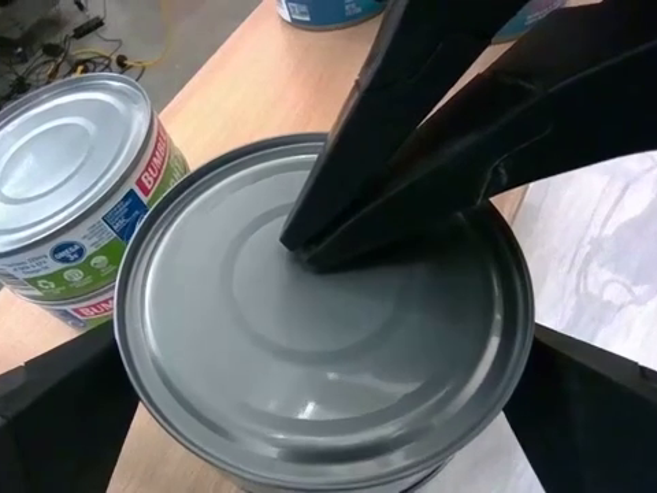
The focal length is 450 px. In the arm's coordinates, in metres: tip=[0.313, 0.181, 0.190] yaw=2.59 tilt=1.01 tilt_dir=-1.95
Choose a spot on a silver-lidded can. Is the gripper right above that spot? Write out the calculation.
Silver-lidded can: at (245, 343)
Where the gripper would land: (317, 329)
Gap right in the image ≈ -0.013 m
Gap up in the image ≈ -0.010 m
Image right, in the arm's axes = (cos(yaw), sin(yaw)) = (cos(2.59), sin(2.59)) = (-0.852, 0.524)
Image up, in the arm's axes = (-sin(yaw), cos(yaw)) = (-0.524, -0.852)
Move = gap right · image right + gap up · image up = -0.013 · (-0.852, 0.524) + (-0.010) · (-0.524, -0.852) = (0.016, 0.002) m
New position = tip + move = (0.313, 0.181) + (0.016, 0.002) = (0.329, 0.183) m
Distance to move = √(0.016² + 0.002²) = 0.016 m
Lined up (within 0.02 m)? 0.016 < 0.02, so yes
